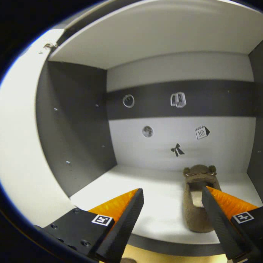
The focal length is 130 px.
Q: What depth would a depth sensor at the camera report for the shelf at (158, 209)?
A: It's about 0.211 m away.
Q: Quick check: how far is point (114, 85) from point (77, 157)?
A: It comes to 0.296 m.
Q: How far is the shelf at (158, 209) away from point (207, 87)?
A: Roughly 0.364 m.
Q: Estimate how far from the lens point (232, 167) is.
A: I'd say 0.252 m.
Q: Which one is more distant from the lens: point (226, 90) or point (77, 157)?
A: Point (77, 157).
